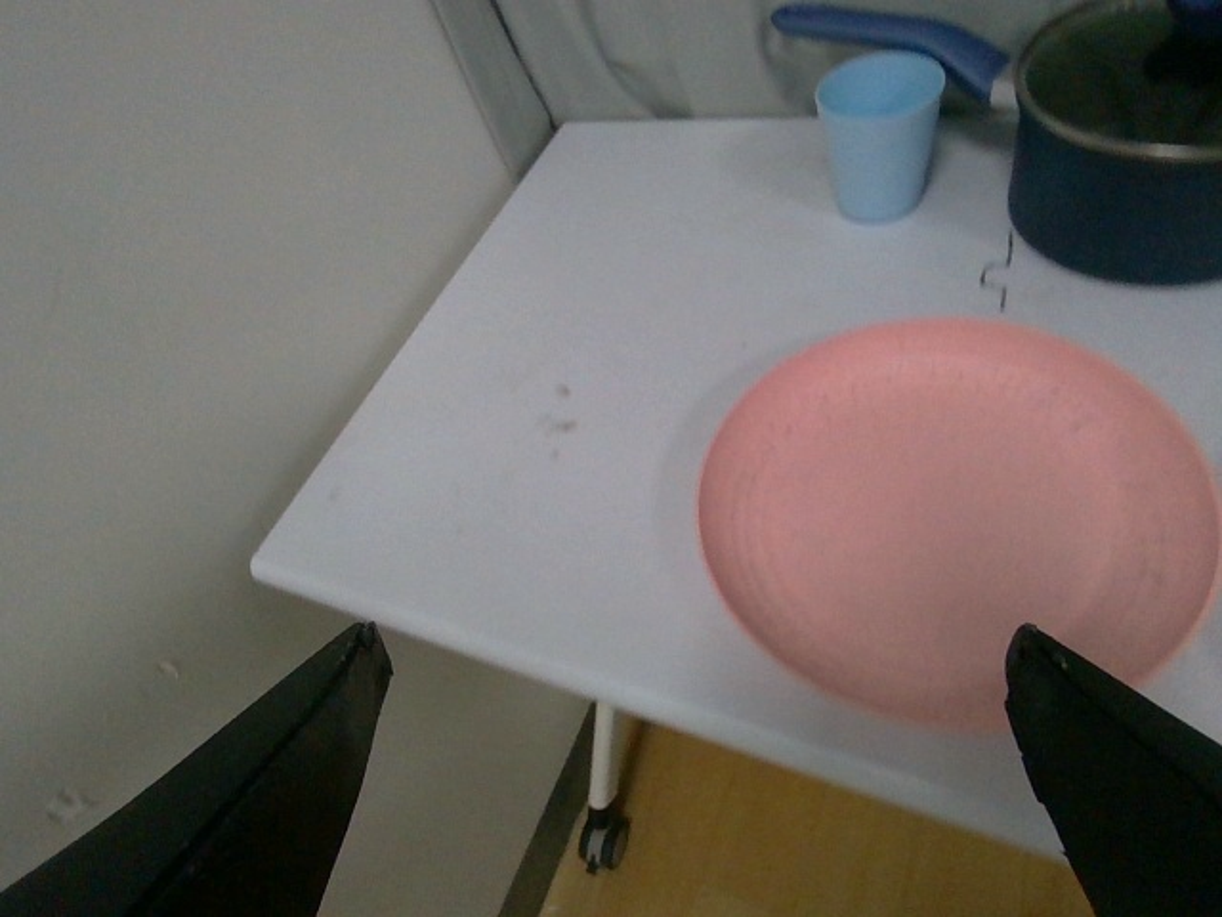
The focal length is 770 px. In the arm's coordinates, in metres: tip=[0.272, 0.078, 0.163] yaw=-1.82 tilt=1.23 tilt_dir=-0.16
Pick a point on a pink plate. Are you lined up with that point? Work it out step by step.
Pink plate: pixel (948, 516)
Spot straight below the gripper: below the picture
Gap right in the picture: about 0.107 m
Gap up in the picture: about 0.179 m
Picture right, in the arm's axes = (cos(yaw), sin(yaw)) = (cos(-1.82), sin(-1.82)) = (-0.247, -0.969)
Picture up, in the arm's axes = (-sin(yaw), cos(yaw)) = (0.969, -0.247)
Move = gap right * picture right + gap up * picture up = 0.107 * (-0.247, -0.969) + 0.179 * (0.969, -0.247) = (0.147, -0.148) m
Goal = tip + move = (0.272, 0.078) + (0.147, -0.148) = (0.419, -0.070) m
Length of the move = sqrt(0.147^2 + (-0.148)^2) = 0.209 m
Lined up (within 0.02 m)? 0.209 >= 0.02, so no
